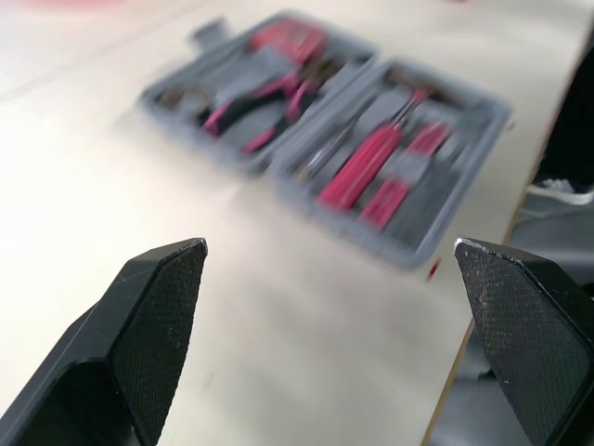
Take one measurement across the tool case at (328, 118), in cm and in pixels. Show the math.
True size ~ 24.6 cm
Endpoints: (204, 51), (465, 192)
Size in the image = sqrt((465 - 204)**2 + (192 - 51)**2) = 297 px
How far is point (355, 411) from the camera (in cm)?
17.8
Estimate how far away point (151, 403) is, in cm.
6.7
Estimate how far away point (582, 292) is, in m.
0.07
